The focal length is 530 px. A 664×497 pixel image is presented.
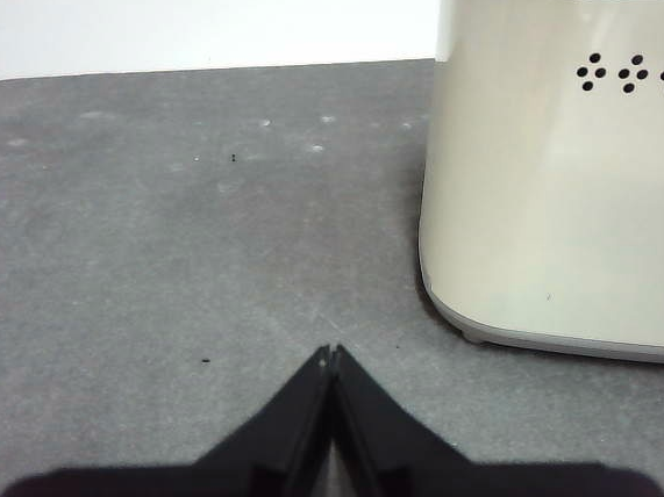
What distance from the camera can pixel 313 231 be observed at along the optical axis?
37.1 cm

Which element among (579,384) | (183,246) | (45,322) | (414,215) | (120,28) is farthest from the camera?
(120,28)

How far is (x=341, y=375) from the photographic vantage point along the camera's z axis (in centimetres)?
11.1

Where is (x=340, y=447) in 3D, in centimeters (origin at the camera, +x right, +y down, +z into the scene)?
(0.2, 4.2, 11.0)

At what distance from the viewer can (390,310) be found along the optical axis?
300 millimetres

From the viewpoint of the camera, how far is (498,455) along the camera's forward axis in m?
0.22

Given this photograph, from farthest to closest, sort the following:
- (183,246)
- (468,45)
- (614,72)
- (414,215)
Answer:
1. (414,215)
2. (183,246)
3. (468,45)
4. (614,72)

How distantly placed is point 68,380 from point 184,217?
0.512 feet

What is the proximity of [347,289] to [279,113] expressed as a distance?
302mm

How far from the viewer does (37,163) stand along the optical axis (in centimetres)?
47.4

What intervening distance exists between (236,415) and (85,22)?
1.959 feet

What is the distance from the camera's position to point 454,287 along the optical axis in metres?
0.26

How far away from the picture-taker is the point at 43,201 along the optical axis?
0.42 m

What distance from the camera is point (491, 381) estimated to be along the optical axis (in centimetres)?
25.6

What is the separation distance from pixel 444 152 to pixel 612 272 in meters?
0.09

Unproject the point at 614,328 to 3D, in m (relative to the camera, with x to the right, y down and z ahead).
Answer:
(0.127, 0.036, 0.239)

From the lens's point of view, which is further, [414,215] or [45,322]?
[414,215]

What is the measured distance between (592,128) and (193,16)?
0.59 m

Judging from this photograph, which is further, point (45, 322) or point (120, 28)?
point (120, 28)

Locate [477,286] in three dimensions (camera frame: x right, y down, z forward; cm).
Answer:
(6.8, 1.8, 24.8)

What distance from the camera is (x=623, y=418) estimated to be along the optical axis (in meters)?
0.24

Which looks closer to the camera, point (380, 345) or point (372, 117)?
point (380, 345)

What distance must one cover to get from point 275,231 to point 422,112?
257 millimetres
